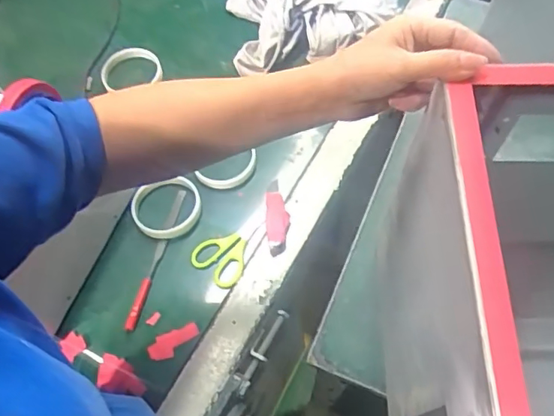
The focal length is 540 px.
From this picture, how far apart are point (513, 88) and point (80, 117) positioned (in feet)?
0.99

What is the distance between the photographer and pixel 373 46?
14.20 inches

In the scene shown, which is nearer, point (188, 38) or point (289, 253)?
point (289, 253)

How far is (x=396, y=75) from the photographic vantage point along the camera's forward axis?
14.15 inches

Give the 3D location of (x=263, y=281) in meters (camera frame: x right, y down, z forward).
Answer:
(-0.015, 0.085, 0.620)

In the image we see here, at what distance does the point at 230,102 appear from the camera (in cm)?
39.2

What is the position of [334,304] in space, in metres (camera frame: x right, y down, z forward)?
(0.065, 0.108, 0.608)

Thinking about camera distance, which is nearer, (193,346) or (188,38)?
(193,346)

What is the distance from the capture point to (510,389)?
27.5cm

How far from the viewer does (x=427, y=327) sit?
394 mm

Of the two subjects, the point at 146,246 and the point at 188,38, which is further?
the point at 188,38

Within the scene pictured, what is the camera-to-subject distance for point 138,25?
2.746 feet

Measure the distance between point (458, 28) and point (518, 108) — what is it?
7.6 centimetres

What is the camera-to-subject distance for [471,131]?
35.2cm

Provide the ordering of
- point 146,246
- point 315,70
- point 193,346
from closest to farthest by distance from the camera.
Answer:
1. point 315,70
2. point 193,346
3. point 146,246

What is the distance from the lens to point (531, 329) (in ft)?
1.90

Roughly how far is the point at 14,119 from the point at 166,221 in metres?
0.34

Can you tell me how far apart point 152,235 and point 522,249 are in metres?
0.45

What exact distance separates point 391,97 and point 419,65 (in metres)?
0.03

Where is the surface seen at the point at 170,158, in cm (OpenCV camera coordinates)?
(-8.3, -3.9, 42.0)

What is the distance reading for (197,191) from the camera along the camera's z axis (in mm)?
683

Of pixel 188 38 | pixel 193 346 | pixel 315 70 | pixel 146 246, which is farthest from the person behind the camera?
pixel 188 38

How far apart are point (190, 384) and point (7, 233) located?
292mm
